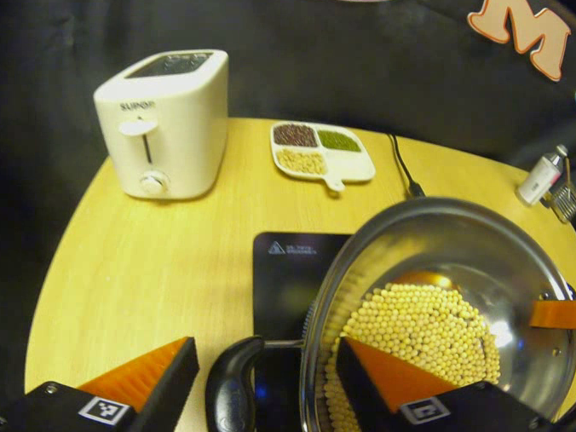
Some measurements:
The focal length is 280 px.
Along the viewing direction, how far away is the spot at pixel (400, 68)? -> 395 millimeters or so.
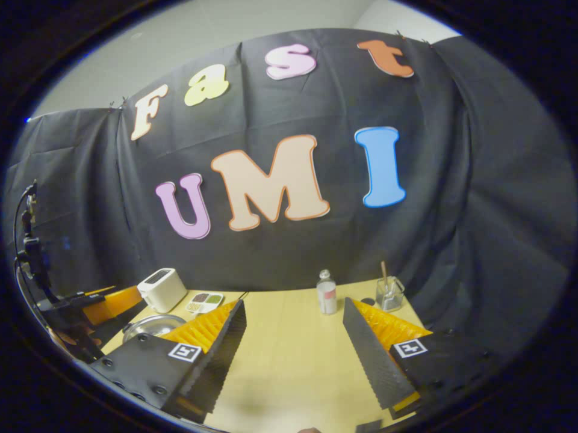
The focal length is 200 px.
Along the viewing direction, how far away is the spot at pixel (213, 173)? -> 653 millimeters or so.
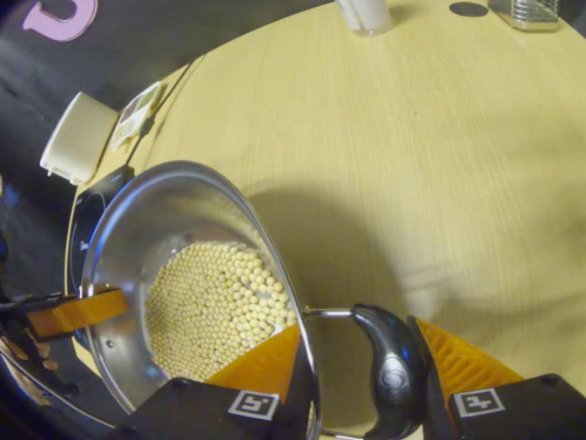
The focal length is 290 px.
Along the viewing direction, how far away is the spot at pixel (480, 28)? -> 183 millimeters or so.
